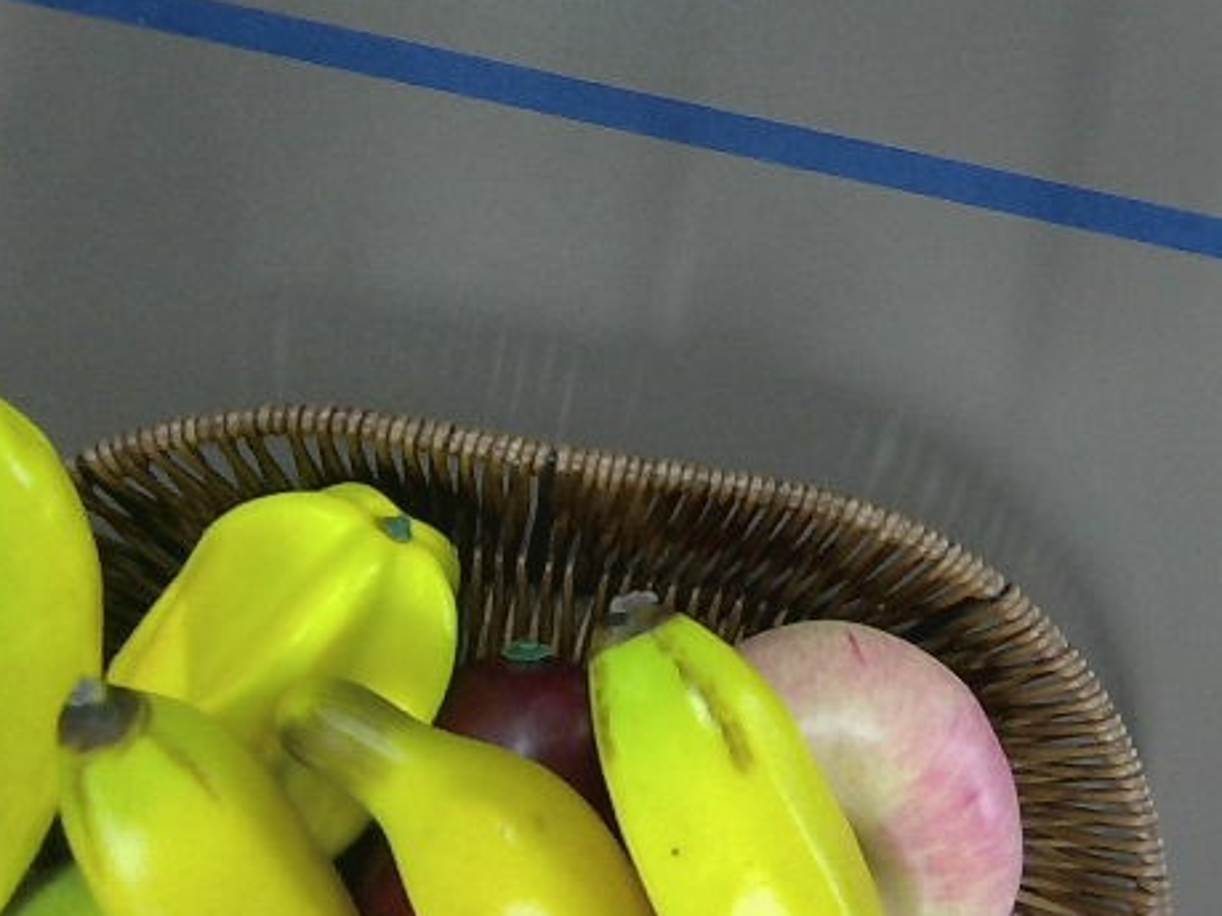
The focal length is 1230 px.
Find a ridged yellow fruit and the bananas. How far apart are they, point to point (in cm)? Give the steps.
Ridged yellow fruit: pixel (304, 587), depth ≈ 24.7 cm
Bananas: pixel (728, 842), depth ≈ 20.8 cm
Gap in the image plane ≈ 9.1 cm
Depth gap = 24.7 - 20.8 = 3.9 cm
Distance = √(gap in the image plane² + depth gap²) = √(9.1² + 3.9²) = 9.9 cm
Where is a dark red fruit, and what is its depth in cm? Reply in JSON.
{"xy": [517, 706], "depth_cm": 26.6}
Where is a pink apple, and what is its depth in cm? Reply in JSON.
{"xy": [927, 797], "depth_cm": 24.2}
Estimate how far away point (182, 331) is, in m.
0.308
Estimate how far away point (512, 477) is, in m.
0.278
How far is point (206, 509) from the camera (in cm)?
29.1
